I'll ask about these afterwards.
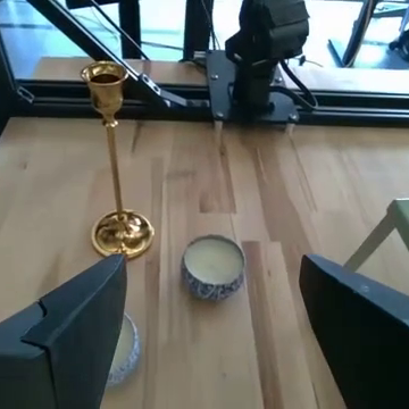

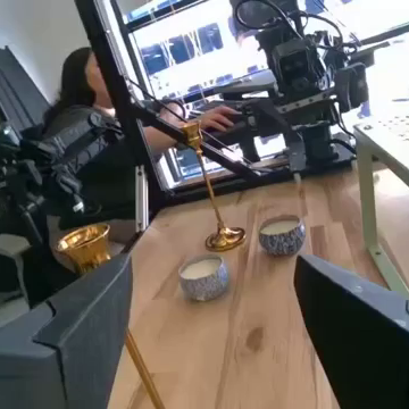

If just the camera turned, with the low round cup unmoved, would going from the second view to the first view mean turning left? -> no
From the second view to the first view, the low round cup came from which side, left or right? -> right
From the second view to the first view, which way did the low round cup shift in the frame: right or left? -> left
